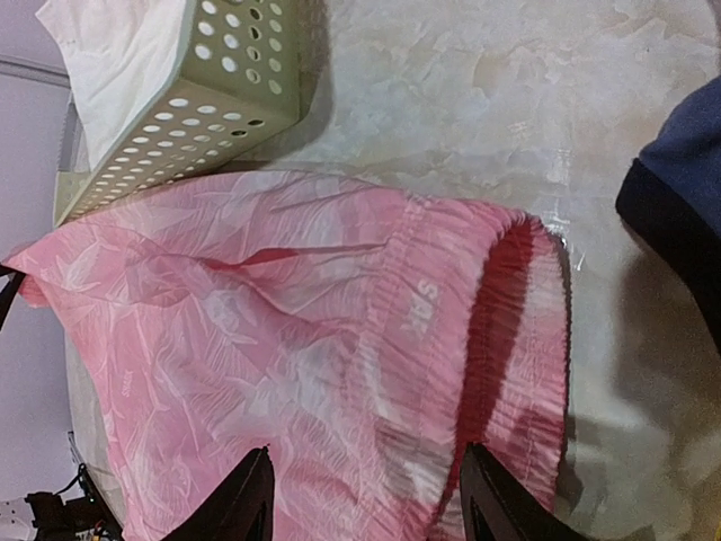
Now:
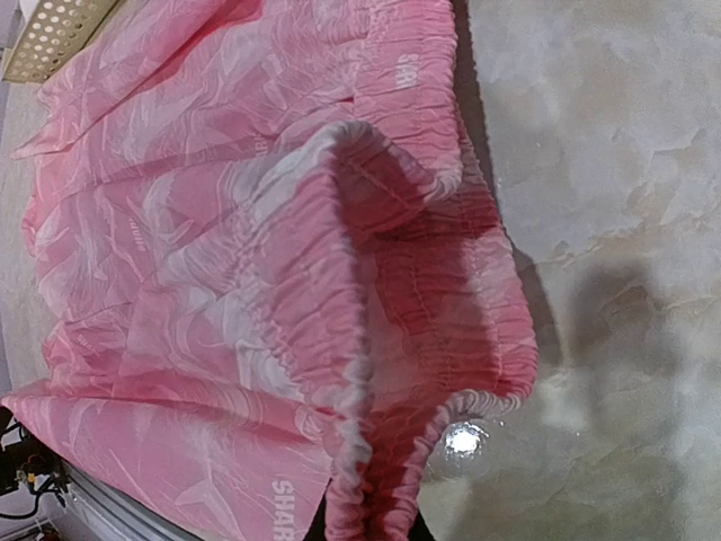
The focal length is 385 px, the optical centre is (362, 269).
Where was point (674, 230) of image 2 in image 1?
out of view
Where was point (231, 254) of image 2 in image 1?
out of view
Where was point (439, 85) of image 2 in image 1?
out of view
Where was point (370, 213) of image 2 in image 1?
out of view
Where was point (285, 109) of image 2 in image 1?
out of view
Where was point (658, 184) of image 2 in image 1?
out of view
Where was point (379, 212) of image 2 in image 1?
out of view
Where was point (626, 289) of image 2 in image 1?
out of view
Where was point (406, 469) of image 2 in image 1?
on the gripper
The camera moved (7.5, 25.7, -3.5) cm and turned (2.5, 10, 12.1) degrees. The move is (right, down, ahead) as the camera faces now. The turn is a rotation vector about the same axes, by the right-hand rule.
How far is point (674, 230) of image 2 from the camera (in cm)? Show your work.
In image 1: out of view, so can't triangulate
Depth ~ 11.6 cm
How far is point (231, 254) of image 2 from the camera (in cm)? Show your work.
In image 1: out of view, so can't triangulate
Depth ~ 19.2 cm
